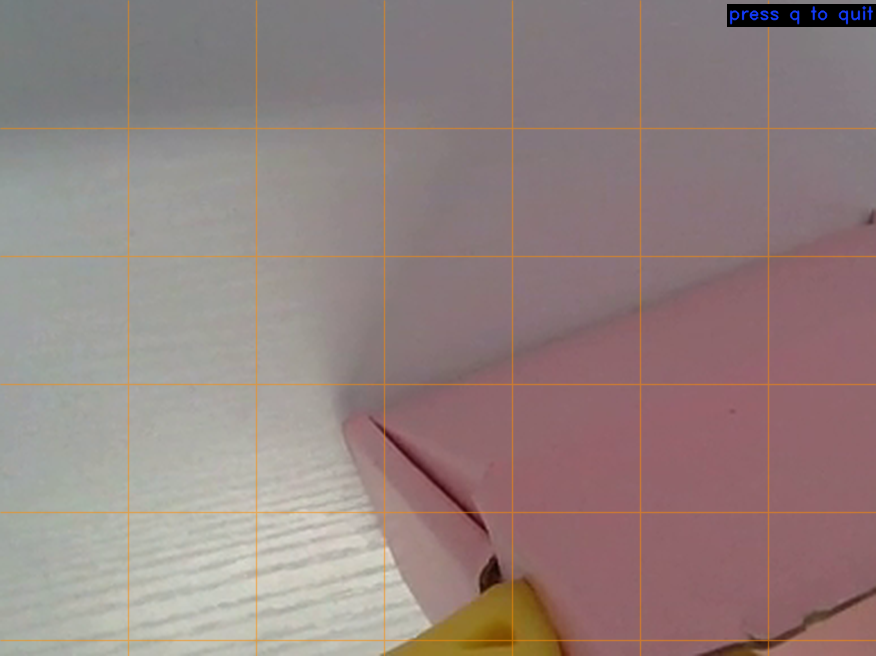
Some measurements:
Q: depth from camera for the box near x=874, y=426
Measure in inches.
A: 4.0 inches
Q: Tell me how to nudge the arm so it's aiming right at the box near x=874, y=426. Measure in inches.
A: 1.3 inches to the right, 0.6 inches up
